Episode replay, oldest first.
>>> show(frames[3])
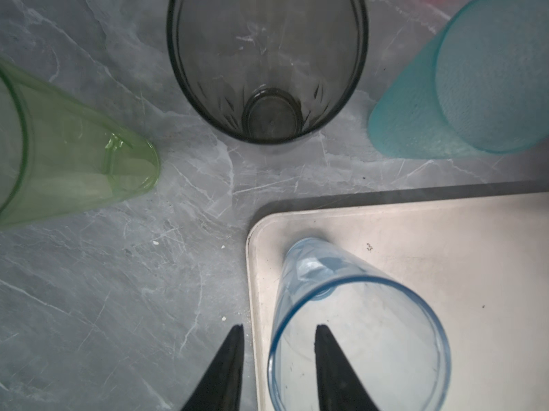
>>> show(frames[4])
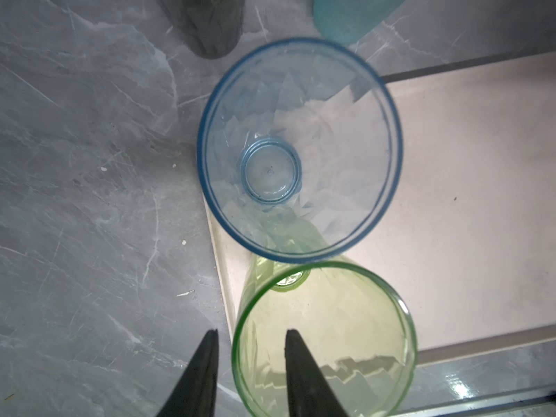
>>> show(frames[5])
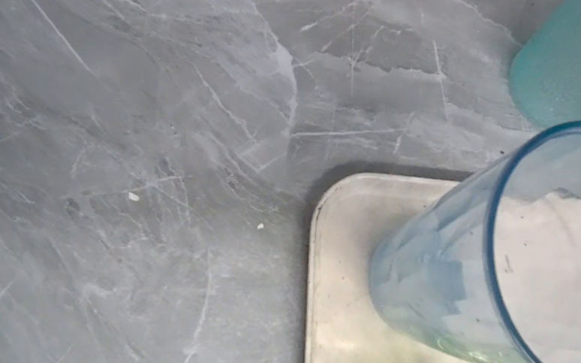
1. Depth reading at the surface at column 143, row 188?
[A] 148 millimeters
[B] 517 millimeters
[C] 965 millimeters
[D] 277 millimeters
D
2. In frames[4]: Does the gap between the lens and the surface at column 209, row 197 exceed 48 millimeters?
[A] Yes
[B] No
A
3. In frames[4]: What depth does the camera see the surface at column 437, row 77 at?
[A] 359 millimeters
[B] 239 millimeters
B
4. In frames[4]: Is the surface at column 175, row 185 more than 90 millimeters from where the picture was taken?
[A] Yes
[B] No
A
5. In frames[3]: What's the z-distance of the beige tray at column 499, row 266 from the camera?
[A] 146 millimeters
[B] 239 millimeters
B
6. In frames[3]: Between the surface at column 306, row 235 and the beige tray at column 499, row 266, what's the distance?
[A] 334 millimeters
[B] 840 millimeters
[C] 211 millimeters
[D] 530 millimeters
C
